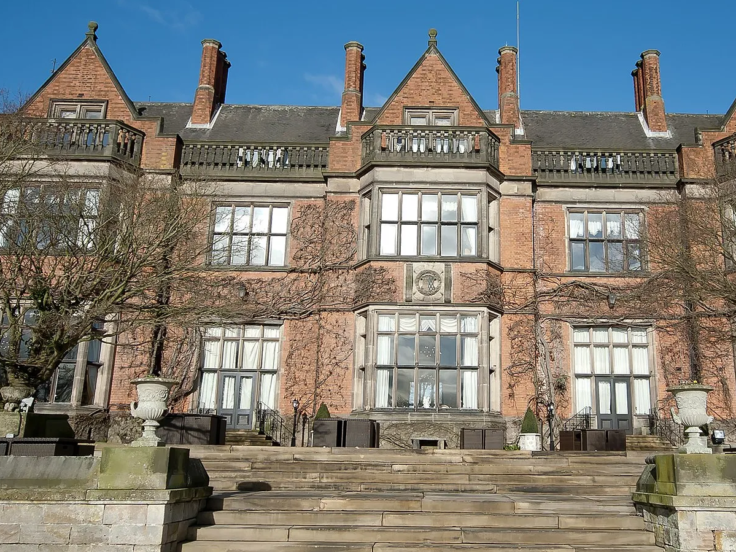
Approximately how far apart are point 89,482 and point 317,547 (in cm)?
317

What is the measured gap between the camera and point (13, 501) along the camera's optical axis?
10920 millimetres

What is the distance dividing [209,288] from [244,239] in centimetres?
226

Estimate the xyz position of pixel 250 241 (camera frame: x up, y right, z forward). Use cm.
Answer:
(107, -349, 2361)

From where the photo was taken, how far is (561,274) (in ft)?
74.2

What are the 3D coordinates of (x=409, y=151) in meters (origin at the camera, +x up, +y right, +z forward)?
(3.69, 1.25, 22.78)

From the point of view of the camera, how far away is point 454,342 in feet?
69.5

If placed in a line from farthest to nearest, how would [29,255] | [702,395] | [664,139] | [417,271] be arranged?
[664,139] → [417,271] → [29,255] → [702,395]

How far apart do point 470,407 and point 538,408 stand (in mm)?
1975

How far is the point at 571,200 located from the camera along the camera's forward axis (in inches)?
917

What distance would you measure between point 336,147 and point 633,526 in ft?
50.4

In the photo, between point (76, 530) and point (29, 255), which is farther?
point (29, 255)

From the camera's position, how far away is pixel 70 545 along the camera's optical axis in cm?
1071

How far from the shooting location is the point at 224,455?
1622 cm

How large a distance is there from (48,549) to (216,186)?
14.5 meters

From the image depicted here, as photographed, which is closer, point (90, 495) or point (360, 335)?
point (90, 495)

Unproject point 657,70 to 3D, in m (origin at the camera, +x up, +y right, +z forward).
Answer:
(7.23, 10.18, 26.24)

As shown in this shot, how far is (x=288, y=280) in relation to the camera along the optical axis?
22.9 m

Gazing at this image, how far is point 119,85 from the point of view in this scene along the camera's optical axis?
1022 inches

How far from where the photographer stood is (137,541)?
10.6 m

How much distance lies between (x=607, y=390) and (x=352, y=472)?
9.81m

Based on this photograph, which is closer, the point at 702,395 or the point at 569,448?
the point at 702,395

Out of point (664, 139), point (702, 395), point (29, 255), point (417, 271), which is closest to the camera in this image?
point (702, 395)
